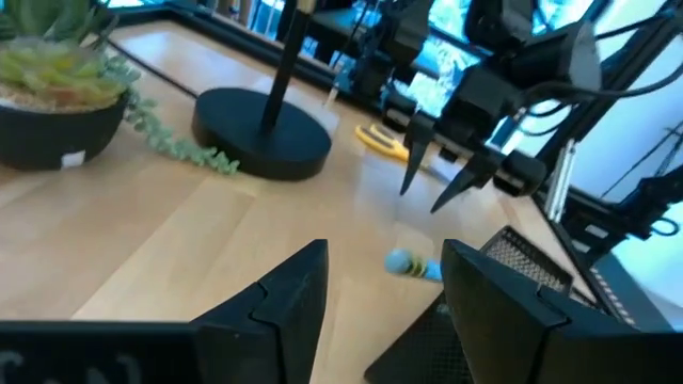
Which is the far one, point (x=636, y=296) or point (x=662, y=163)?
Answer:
Farther: point (x=662, y=163)
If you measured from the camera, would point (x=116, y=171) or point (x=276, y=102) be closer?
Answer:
Point (x=116, y=171), it seems.
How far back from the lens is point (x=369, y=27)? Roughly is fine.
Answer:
About 60 centimeters from the camera.
